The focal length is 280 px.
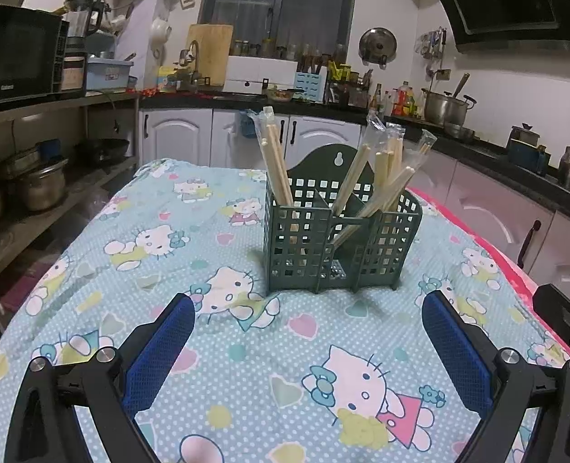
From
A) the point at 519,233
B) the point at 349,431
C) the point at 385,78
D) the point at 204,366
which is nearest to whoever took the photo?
the point at 349,431

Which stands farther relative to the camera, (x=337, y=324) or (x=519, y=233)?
(x=519, y=233)

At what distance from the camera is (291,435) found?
0.165 m

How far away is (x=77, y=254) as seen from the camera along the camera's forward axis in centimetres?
31.7

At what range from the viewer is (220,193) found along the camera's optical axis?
57.2 cm

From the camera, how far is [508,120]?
3.135 ft

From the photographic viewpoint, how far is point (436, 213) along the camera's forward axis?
1.975 feet

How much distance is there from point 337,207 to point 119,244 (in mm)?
308

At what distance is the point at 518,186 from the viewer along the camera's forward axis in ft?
1.599

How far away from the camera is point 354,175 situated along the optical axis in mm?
251

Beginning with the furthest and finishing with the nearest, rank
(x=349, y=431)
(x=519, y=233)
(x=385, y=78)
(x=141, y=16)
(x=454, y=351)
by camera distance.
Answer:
(x=385, y=78)
(x=141, y=16)
(x=519, y=233)
(x=349, y=431)
(x=454, y=351)

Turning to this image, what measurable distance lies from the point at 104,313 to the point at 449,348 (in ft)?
0.986

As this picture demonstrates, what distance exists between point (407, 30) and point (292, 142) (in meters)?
1.420

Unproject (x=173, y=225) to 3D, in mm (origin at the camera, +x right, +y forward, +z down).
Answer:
(-182, 432, -9)

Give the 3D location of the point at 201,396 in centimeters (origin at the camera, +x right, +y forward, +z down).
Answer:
(-6.8, 18.7, 13.1)

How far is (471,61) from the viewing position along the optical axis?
1137mm

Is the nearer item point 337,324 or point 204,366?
point 204,366

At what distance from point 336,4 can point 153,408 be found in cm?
244.7

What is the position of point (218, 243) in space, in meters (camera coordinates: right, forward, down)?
(-0.097, 0.399, 0.018)

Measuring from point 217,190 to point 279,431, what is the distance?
50.0 centimetres

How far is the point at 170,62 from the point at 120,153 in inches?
35.95

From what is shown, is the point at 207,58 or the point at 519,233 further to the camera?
the point at 207,58

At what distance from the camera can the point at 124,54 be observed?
1.301 meters
